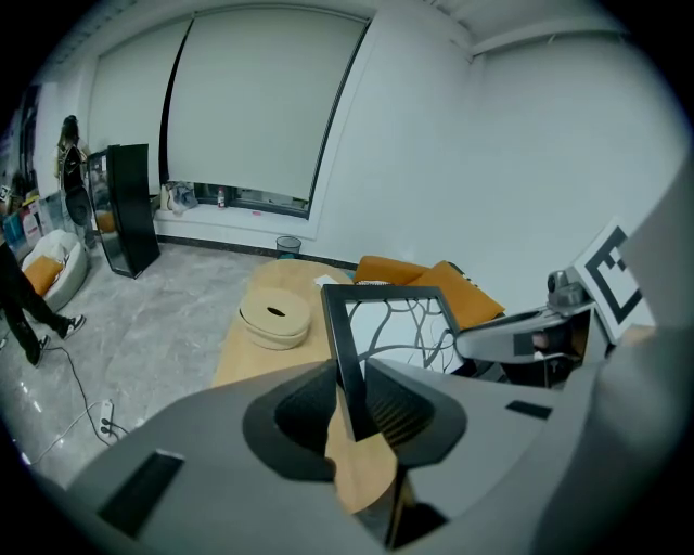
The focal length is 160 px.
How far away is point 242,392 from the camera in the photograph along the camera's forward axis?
2.32 inches

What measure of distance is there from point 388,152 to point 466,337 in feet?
5.12

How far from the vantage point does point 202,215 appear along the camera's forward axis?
1.23 m

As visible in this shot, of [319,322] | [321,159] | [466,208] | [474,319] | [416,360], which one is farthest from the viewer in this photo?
[321,159]

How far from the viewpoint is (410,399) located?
63 mm

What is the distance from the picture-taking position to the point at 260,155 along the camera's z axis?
1.17 m

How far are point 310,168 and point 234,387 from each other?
1.65 meters

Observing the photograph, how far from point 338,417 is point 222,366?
0.34 m

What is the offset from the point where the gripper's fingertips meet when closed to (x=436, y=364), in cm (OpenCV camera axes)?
(7.1, 2.4, 1.5)

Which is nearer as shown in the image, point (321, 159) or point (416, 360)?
point (416, 360)

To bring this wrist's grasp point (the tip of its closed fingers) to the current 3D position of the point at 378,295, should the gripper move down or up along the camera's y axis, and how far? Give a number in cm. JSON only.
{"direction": "up", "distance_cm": 3.8}

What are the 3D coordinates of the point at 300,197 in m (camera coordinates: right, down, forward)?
(-0.443, -0.770, 1.442)

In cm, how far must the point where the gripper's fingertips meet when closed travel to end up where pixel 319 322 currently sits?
50.5

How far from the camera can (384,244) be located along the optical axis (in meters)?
1.66

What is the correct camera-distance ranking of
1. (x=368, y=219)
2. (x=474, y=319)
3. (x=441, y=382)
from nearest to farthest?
(x=441, y=382)
(x=474, y=319)
(x=368, y=219)

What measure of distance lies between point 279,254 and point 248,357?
124.0 centimetres

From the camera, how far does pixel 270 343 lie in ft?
1.42

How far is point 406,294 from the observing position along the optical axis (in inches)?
5.92

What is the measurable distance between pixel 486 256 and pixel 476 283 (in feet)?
0.64

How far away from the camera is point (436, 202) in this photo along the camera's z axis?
1323 millimetres

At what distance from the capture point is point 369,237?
1606 millimetres

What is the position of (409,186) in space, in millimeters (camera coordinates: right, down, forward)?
(571, -842, 1340)

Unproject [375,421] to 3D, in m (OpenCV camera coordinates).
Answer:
(0.020, 0.101, 0.092)

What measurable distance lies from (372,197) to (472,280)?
1.07 m

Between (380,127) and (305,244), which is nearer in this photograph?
(380,127)

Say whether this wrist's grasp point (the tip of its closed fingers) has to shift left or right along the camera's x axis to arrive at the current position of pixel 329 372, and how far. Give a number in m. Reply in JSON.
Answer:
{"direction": "left", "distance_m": 0.020}

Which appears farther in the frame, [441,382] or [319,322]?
[319,322]
